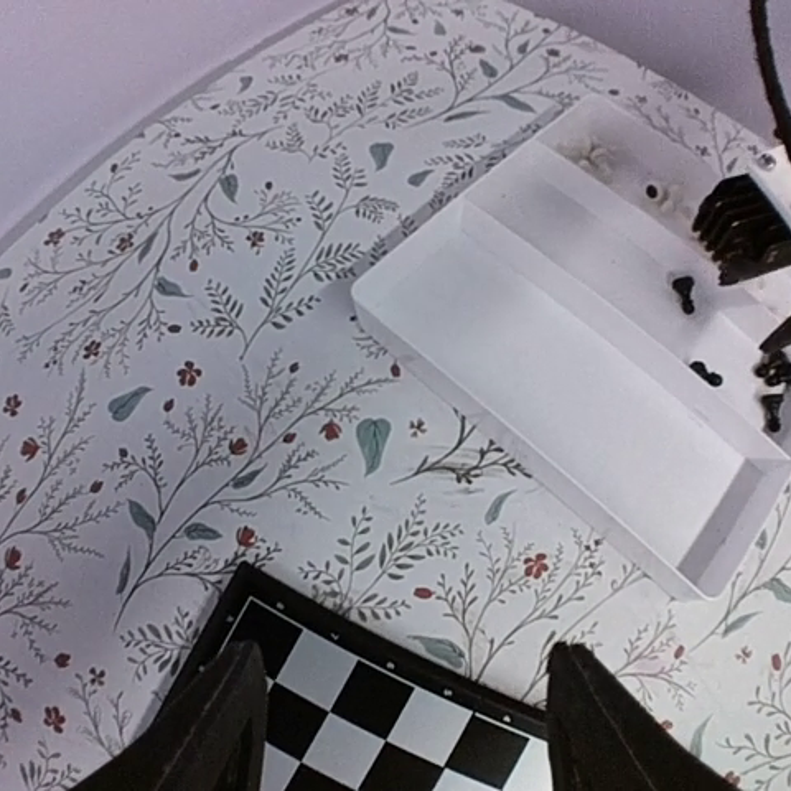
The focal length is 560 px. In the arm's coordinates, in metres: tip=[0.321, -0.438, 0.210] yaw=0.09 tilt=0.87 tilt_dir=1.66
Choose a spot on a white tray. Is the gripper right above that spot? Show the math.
White tray: at (528, 304)
Where the gripper would land: (408, 641)
Offset right in the image ≈ 0.077 m
Offset up in the image ≈ 0.199 m
Image right, in the arm's axes = (cos(yaw), sin(yaw)) = (cos(0.09), sin(0.09)) = (0.996, 0.090)
Image up, in the arm's axes = (-sin(yaw), cos(yaw)) = (-0.090, 0.996)
Move = offset right × image right + offset up × image up = 0.077 × (0.996, 0.090) + 0.199 × (-0.090, 0.996) = (0.059, 0.205) m
Target = tip + move = (0.321, -0.438) + (0.059, 0.205) = (0.380, -0.233) m
Length of the move = √(0.059² + 0.205²) = 0.213 m
Lined up (within 0.02 m)? 0.213 ≥ 0.02, so no
